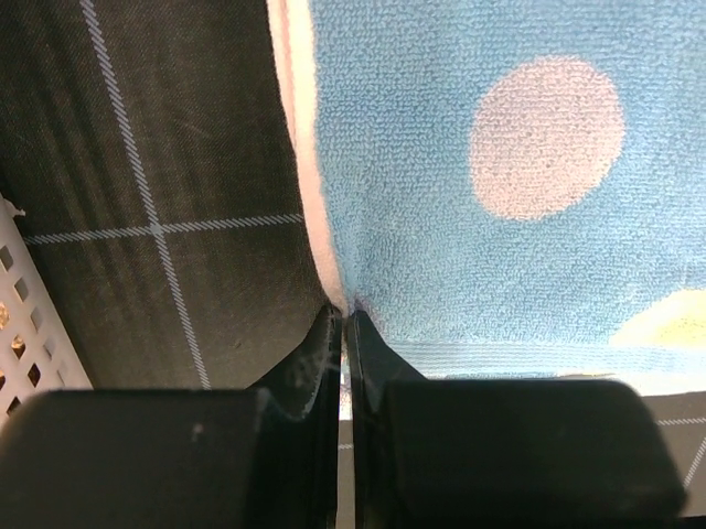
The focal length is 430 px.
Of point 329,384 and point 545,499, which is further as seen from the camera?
point 329,384

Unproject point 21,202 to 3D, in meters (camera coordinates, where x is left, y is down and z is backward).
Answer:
(0.104, -0.020, -0.134)

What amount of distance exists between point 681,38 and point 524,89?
0.040 metres

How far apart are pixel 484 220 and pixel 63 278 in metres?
0.142

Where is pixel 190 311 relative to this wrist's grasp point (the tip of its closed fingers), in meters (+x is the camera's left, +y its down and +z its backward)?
(0.055, -0.002, -0.005)

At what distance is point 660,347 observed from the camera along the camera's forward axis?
0.509ft

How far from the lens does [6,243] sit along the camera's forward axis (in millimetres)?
120

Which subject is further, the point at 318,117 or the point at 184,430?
the point at 318,117

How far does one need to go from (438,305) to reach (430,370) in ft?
0.091

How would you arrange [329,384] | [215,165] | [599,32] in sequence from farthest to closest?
[215,165] > [599,32] > [329,384]

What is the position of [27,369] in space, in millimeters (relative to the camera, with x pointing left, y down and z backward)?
(90, 28, -118)

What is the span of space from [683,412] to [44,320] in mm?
246

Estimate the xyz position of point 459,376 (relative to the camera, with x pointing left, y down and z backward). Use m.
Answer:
(-0.039, 0.040, -0.160)

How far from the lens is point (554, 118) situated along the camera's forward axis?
0.390 ft

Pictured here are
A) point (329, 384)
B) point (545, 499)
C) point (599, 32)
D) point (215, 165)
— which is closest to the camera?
point (545, 499)

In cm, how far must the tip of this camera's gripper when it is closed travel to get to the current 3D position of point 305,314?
1.6

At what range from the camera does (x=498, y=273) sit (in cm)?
14.1

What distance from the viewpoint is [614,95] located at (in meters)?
0.116

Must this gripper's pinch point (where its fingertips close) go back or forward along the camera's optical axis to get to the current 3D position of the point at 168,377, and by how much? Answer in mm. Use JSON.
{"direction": "forward", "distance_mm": 19}

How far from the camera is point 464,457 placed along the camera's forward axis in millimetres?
31

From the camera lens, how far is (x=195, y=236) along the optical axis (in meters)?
0.141

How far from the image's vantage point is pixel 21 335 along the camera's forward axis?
0.119 m

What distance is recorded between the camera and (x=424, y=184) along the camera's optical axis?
12.7 centimetres

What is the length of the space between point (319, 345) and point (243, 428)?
74 mm

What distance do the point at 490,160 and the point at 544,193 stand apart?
20mm

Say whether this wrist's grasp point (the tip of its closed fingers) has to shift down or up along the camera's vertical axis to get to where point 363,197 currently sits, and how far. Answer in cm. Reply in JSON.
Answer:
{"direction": "up", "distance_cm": 3.9}

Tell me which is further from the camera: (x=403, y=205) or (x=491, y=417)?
(x=403, y=205)
